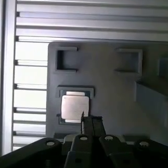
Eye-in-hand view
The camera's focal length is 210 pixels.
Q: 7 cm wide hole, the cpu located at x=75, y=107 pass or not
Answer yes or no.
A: yes
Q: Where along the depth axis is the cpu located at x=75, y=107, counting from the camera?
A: Somewhere near 32 cm.
